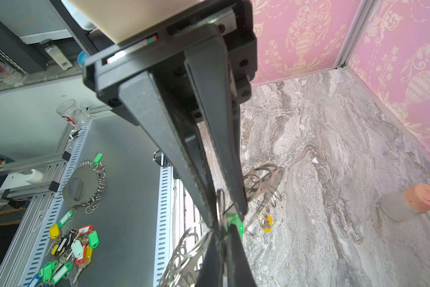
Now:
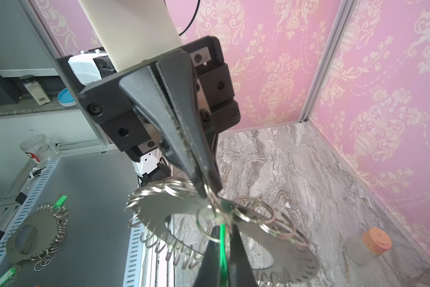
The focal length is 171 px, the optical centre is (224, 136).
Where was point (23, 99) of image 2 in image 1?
[50, 65]
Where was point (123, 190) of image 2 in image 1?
[149, 148]
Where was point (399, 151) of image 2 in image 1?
out of view
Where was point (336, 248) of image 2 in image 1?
[369, 204]
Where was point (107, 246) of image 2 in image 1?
[140, 196]
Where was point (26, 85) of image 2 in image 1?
[47, 50]
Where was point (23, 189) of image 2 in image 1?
[67, 149]
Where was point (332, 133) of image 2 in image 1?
[377, 79]
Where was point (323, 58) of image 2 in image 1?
out of view
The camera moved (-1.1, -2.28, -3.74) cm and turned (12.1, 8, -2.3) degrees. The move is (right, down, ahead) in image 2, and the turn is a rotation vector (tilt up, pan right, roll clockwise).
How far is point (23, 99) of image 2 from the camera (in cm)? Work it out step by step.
Match in image 1: (50, 65)
Lens distortion: small, but non-square pixels can throw off triangulation
Estimated depth ≈ 74.0 cm
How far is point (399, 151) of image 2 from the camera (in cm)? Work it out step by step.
Match in image 1: out of view, so can't triangulate
Estimated depth ≈ 55.3 cm
